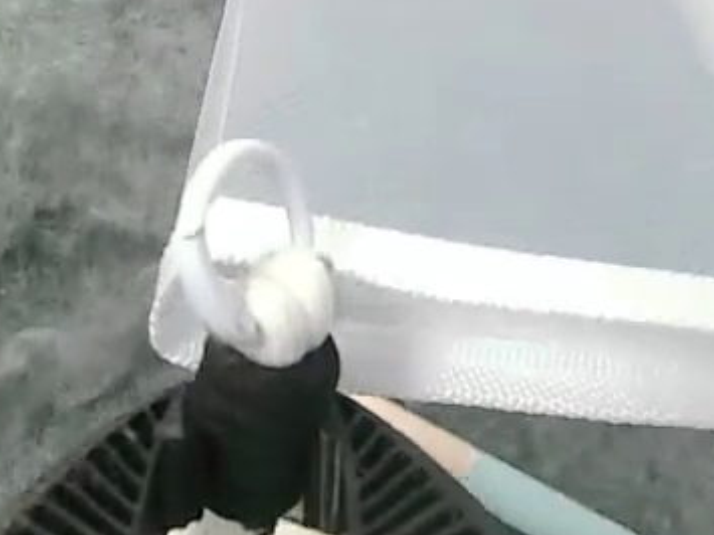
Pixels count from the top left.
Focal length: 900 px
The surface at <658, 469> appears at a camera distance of 262 millimeters.
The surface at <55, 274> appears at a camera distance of 252 millimeters.
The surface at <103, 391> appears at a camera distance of 241 millimeters.
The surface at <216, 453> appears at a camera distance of 121 millimeters.
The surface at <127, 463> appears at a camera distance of 110 millimeters.
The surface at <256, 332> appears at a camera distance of 119 millimeters.
